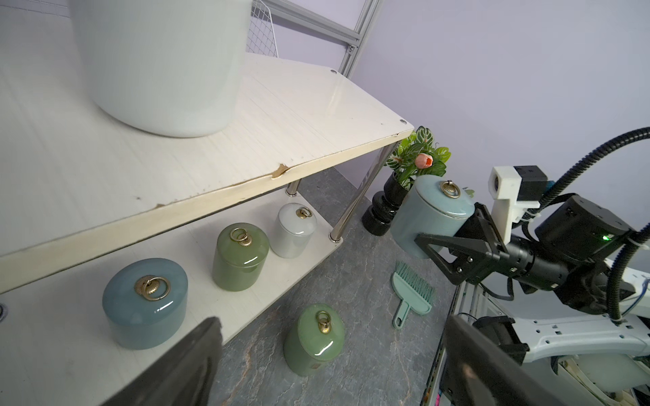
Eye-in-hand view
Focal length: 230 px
Is the pale blue canister at pixel x=145, y=292 closer to the camera or farther from it than the glossy white ceramic canister at pixel x=161, y=51? -> Farther.
For the pale blue canister at pixel x=145, y=292 to come in line with the fixed gripper, does it have to move right? (Y/N) -> Y.
Gripper should back off from the glossy white ceramic canister at pixel x=161, y=51. Down or up in the image? -> Down.
Should a helper move the glossy white ceramic canister at pixel x=161, y=51 left or right, as seen here, to put it in line with the gripper? -> Right.
